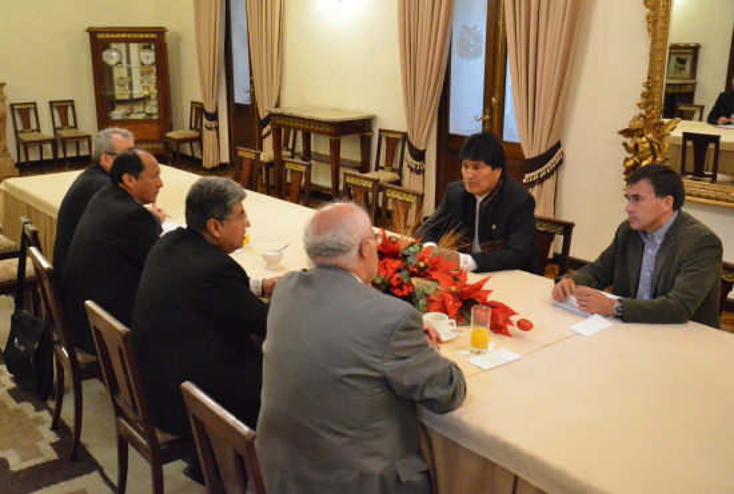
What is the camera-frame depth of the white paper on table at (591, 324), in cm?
229.1
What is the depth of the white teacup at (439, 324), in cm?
225.6
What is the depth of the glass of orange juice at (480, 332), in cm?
209.0
